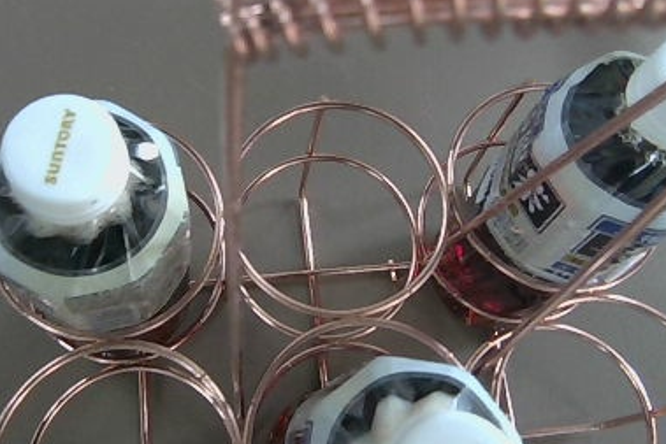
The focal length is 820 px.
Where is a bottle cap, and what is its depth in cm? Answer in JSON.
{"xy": [65, 164], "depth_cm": 20.3}
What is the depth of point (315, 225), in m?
0.429
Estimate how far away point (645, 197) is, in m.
0.248
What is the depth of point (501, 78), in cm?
46.5
